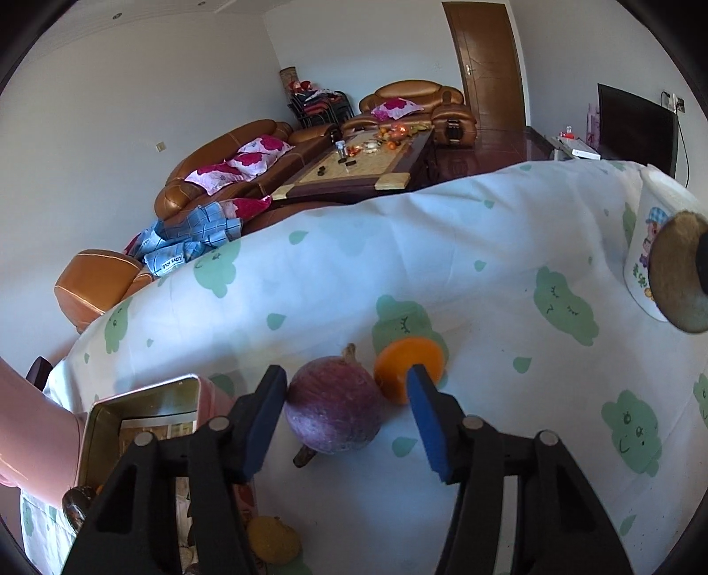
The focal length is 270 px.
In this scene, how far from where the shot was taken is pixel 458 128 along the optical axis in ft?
7.469

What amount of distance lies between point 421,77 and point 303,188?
308.7 cm

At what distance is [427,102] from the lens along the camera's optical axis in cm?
251.7

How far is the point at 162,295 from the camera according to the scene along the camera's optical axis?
18.9 centimetres

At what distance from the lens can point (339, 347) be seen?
174 mm

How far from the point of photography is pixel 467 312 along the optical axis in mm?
168

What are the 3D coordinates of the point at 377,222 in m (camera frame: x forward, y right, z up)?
(0.176, 0.021, 0.054)

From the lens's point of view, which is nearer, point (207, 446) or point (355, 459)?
point (207, 446)

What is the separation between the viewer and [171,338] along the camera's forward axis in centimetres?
18.4

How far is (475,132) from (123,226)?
359.8cm

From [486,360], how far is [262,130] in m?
3.408

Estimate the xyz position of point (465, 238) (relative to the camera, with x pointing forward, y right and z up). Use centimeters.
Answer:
(16.8, 8.1, 4.4)

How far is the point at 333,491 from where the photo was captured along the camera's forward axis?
0.119 metres

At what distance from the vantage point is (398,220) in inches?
6.90

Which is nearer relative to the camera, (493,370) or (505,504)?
(505,504)

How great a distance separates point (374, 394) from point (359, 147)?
1844mm

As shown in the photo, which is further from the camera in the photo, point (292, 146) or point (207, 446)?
point (292, 146)

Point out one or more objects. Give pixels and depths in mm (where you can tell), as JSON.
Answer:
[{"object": "orange", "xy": [398, 363], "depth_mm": 133}, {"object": "pink kettle", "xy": [31, 434]}, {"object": "small yellow fruit", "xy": [272, 540]}, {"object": "pink tin box", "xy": [146, 398], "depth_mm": 149}, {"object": "round purple fruit", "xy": [334, 407], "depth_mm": 105}, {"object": "chunk", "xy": [679, 272]}]
